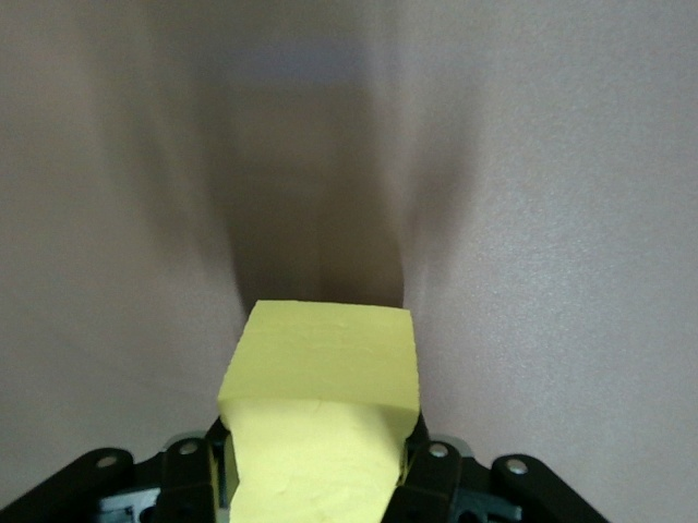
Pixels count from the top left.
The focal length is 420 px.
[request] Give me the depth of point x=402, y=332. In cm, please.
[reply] 15.1 centimetres
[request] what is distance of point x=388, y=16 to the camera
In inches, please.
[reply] 5.4 inches
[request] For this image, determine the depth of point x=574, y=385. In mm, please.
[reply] 184 millimetres
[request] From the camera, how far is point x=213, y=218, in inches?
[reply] 7.1 inches
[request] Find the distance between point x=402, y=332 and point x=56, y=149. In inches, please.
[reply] 6.5 inches
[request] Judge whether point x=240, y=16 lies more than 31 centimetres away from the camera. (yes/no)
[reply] no
